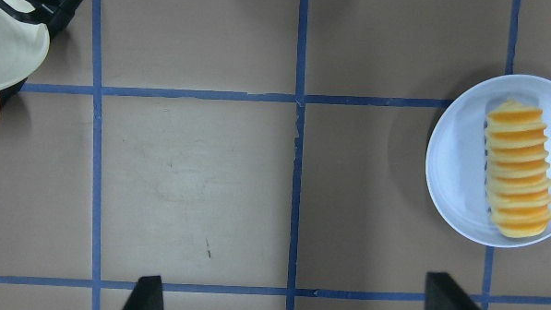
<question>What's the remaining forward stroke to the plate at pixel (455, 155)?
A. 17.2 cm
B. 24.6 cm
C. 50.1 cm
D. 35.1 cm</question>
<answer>D.</answer>
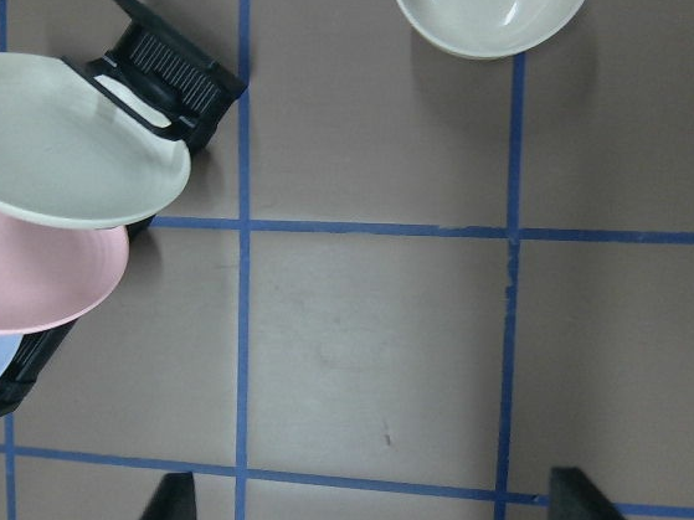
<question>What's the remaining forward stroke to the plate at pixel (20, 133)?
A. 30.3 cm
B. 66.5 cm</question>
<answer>A.</answer>
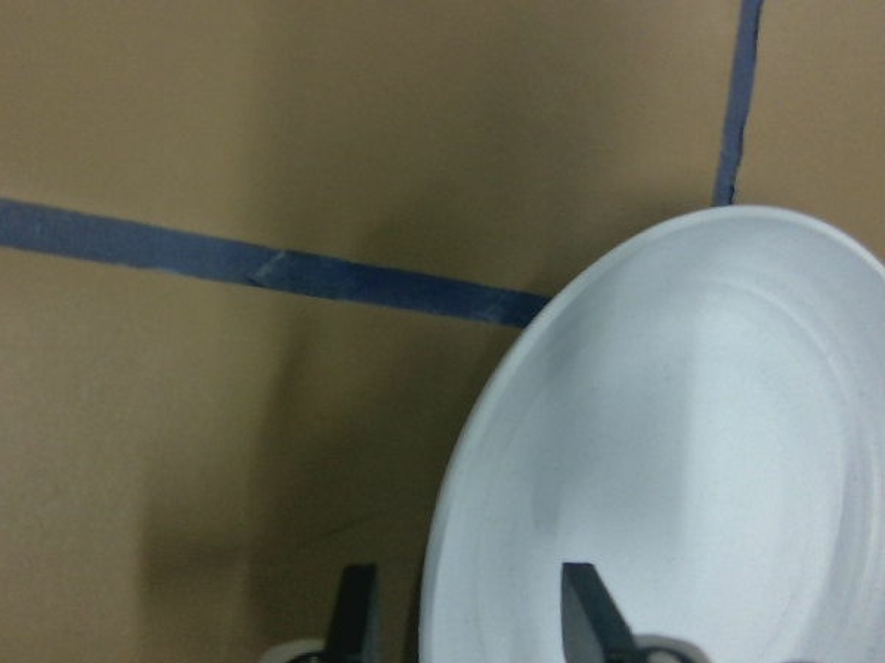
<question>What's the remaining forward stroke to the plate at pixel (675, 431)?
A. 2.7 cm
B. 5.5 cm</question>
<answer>B.</answer>
